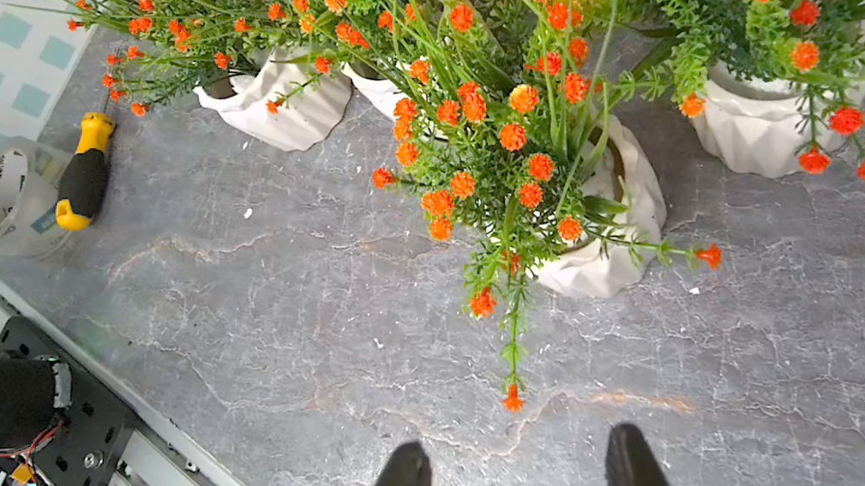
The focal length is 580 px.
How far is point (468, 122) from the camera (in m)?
0.210
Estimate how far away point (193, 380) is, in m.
0.435
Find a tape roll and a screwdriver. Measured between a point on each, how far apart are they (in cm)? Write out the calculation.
Tape roll: at (7, 224), depth ≈ 50.9 cm
Screwdriver: at (81, 188), depth ≈ 52.6 cm
Gap across the image ≈ 6.2 cm
Depth gap = 52.6 − 50.9 = 1.7 cm
Straight-line distance = √(gap across the image² + depth gap²) = √(6.2² + 1.7²) = 6.4 cm
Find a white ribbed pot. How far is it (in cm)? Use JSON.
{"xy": [750, 123], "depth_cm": 26.9}
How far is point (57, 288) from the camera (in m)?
0.529
